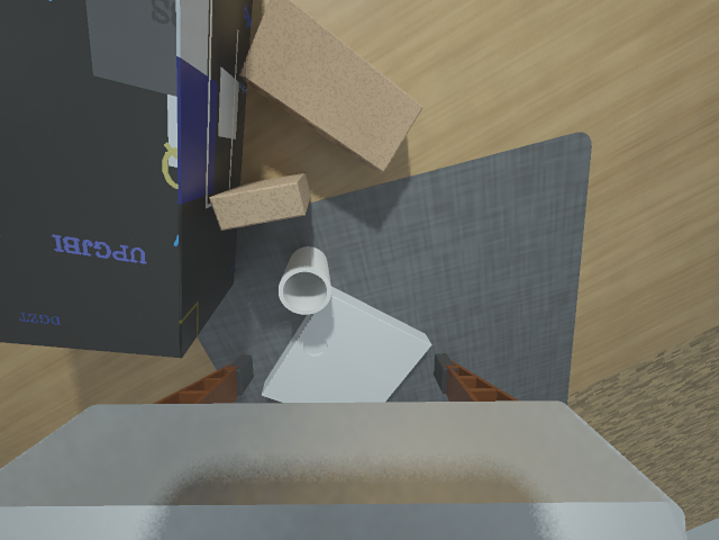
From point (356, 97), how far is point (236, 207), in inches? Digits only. 3
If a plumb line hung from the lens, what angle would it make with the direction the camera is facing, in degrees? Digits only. 24
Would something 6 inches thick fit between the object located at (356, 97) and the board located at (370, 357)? No
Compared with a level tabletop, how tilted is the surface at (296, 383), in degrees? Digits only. 0
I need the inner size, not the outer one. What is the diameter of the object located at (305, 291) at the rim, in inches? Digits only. 1
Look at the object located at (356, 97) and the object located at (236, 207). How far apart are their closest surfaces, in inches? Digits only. 1
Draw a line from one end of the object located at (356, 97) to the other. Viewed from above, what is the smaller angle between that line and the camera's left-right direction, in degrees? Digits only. 32
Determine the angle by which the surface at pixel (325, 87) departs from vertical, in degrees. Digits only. 90
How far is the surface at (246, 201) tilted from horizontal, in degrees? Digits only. 0
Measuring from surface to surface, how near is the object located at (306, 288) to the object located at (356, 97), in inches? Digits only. 3
